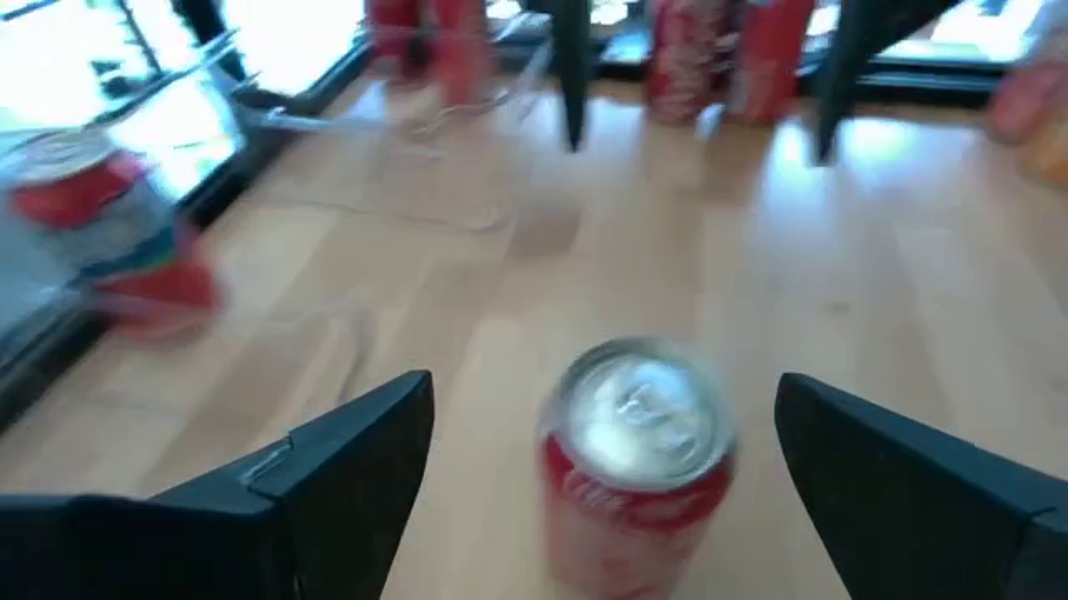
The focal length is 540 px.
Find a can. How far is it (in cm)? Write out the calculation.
Position in the image: (639, 450)
Endpoints: (541, 468), (735, 468)
Size in pixels = 735 - 541 = 194 px
Physical size ≈ 5.9 cm
Distance = focal length · physical size / size in pixels = 540 · 5.9 / 194 = 16.4 cm
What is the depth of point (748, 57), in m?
0.468
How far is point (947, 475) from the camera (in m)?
0.065
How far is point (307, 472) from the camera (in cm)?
6.6
